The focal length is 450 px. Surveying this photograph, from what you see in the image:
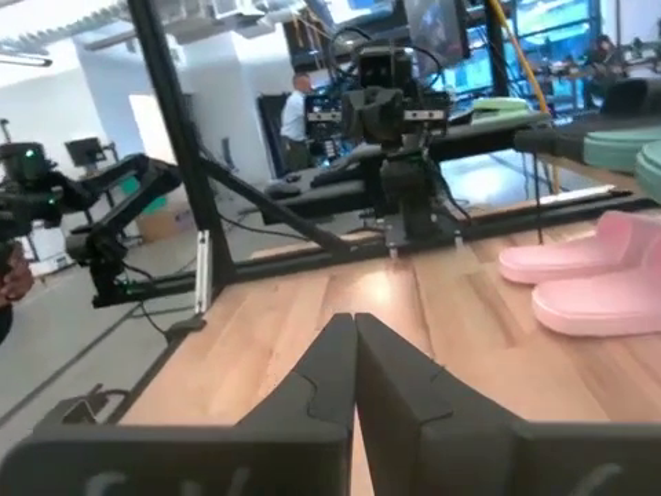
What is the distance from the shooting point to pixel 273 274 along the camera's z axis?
2.656ft

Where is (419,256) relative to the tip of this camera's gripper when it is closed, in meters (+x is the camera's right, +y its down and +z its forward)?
(0.137, -0.004, 0.623)

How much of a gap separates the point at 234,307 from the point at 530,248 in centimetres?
43.8

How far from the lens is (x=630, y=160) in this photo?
0.351 m

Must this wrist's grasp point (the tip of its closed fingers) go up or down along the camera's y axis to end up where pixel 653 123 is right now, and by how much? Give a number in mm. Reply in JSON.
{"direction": "up", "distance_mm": 133}

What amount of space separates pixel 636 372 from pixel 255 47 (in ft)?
17.192

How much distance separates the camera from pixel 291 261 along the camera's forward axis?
0.819m

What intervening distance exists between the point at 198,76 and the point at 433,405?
5.390m

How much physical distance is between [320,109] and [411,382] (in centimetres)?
56.9

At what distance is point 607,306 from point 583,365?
0.073 m

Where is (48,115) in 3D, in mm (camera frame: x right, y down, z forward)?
(-2861, -1350, 4409)

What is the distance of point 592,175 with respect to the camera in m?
0.433

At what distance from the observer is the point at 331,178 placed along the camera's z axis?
1220mm

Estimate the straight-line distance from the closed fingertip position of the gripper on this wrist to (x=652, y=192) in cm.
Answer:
25.9

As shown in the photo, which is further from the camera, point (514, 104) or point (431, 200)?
point (514, 104)

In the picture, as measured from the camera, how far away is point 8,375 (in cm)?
245.4

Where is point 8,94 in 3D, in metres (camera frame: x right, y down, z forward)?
(-3.204, -1.530, 4.304)

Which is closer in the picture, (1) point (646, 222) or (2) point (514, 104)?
(1) point (646, 222)

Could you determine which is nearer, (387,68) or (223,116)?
(387,68)

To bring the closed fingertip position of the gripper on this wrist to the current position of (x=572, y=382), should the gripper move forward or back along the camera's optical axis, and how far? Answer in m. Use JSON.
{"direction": "forward", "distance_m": 0.265}

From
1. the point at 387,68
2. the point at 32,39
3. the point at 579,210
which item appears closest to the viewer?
the point at 387,68

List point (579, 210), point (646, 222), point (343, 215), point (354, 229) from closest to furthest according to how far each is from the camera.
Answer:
1. point (646, 222)
2. point (579, 210)
3. point (354, 229)
4. point (343, 215)

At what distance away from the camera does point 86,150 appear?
432.8cm

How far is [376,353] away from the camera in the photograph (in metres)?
0.083

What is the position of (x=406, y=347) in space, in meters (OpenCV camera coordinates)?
(0.014, 0.019, 0.085)

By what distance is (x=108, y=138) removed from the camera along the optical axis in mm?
4591
